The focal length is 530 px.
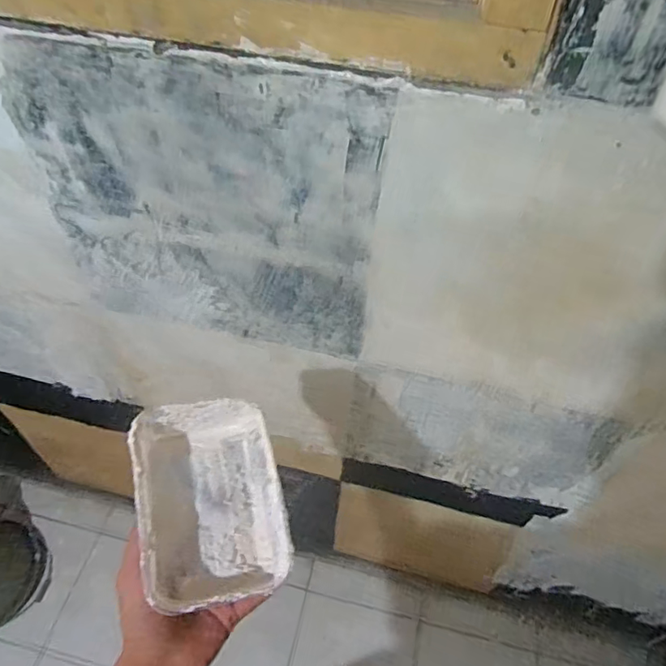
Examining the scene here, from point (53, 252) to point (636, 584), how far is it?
1.319m

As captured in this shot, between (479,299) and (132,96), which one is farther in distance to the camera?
(479,299)

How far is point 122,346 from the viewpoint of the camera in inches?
34.72

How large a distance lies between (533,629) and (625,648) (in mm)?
205

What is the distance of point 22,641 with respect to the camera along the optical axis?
50.82 inches

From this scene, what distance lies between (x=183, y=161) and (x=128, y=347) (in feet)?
1.380

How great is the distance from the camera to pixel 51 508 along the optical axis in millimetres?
1593

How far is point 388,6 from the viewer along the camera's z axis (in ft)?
1.351

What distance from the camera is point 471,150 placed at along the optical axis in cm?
47.2

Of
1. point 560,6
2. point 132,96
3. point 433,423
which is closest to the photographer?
point 560,6

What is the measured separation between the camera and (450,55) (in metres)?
0.426

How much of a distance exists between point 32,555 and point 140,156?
127.4 centimetres

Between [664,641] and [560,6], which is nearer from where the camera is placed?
[560,6]

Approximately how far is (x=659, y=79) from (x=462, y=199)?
0.565 feet

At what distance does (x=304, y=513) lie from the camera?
1.131m

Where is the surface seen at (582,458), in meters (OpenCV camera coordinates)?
(0.371, 0.188, 0.801)

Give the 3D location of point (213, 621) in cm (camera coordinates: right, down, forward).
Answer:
(-9.9, 23.9, 43.6)

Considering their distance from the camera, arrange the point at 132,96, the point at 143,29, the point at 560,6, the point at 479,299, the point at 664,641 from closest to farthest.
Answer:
the point at 560,6
the point at 143,29
the point at 132,96
the point at 479,299
the point at 664,641

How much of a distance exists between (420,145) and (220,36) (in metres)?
0.194

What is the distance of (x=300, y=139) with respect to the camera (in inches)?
20.00

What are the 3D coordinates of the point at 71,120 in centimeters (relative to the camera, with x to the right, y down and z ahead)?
(-27.0, -21.9, 55.0)

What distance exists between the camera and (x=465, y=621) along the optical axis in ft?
4.483

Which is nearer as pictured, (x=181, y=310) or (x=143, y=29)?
(x=143, y=29)
